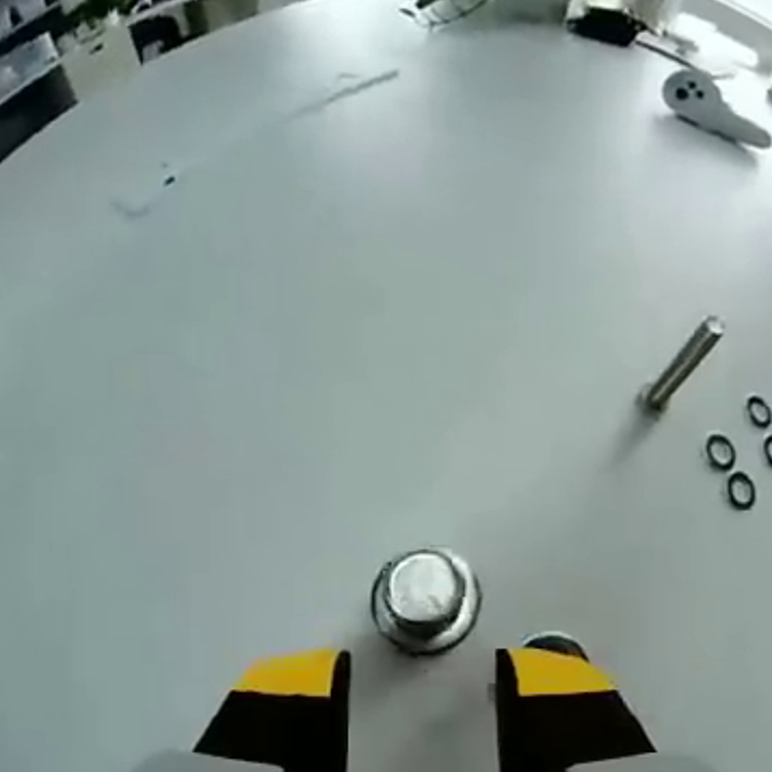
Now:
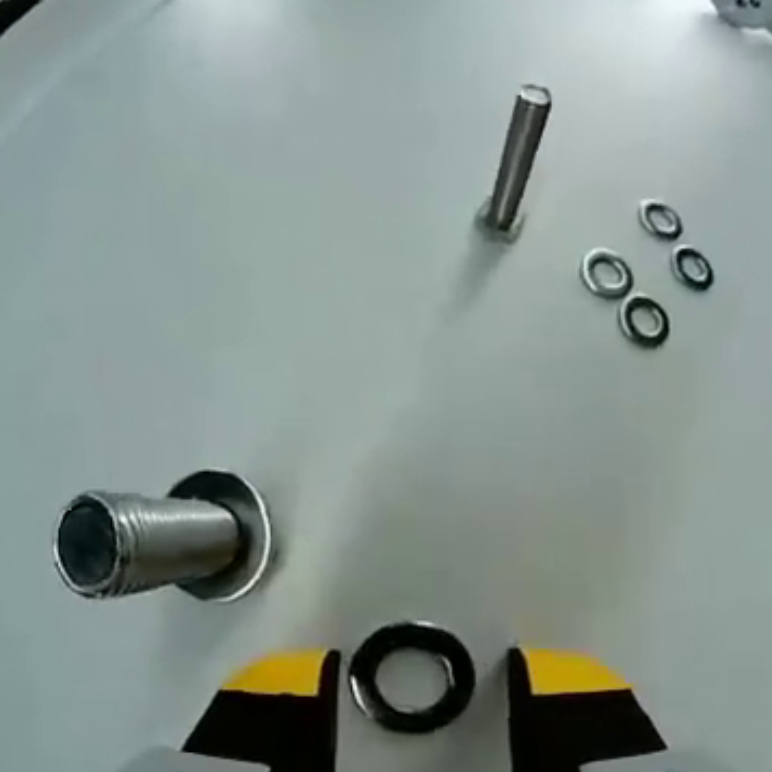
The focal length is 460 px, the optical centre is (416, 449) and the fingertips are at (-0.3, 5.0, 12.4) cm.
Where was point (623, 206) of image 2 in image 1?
[735, 397]
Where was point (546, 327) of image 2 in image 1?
[671, 487]
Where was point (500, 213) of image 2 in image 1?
[656, 396]
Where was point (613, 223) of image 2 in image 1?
[726, 410]
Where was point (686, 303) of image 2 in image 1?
[768, 479]
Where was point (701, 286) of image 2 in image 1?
out of view
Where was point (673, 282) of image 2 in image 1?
[761, 461]
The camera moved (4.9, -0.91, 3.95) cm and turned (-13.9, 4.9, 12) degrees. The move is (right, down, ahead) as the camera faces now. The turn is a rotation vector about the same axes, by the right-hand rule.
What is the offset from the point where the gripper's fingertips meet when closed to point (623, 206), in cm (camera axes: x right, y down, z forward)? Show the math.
In image 1: (735, 397)
Lens distortion: too large to triangulate
Depth ≈ 14.4 cm
Right of the camera ≈ 7.9 cm
Down from the camera ≈ -9.3 cm
Offset = (right, down, depth) - fingertips = (7.9, -9.3, 14.4) - (-0.3, 5.0, 12.4) = (8.2, -14.3, 2.0) cm
Is that point where the fingertips would close? no
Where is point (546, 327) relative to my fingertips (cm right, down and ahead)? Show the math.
In image 1: (671, 487)
Lens distortion: too large to triangulate
Depth ≈ 13.6 cm
Right of the camera ≈ 4.0 cm
Down from the camera ≈ -3.8 cm
Offset = (right, down, depth) - fingertips = (4.0, -3.8, 13.6) - (-0.3, 5.0, 12.4) = (4.3, -8.8, 1.2) cm
Is that point where the fingertips would close? no
